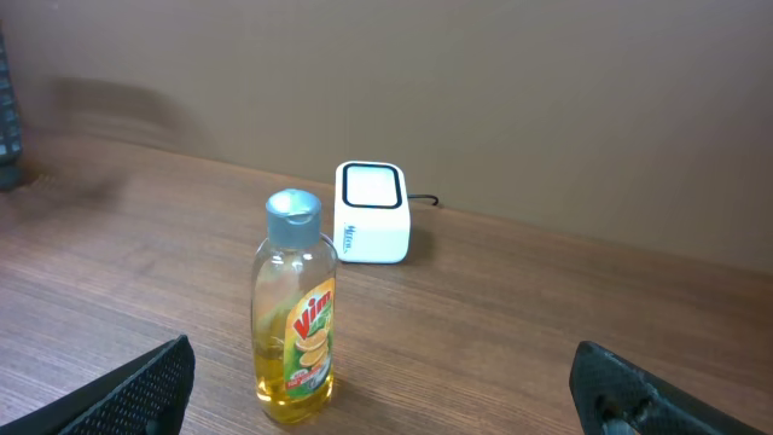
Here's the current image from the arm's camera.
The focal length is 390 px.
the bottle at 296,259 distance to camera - 22.9 centimetres
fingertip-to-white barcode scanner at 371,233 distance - 36.1 centimetres
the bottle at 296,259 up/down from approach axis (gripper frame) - 4.7 centimetres down
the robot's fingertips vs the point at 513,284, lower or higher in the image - lower
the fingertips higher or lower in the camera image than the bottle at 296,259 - lower
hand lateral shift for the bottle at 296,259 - 5.1 centimetres to the left
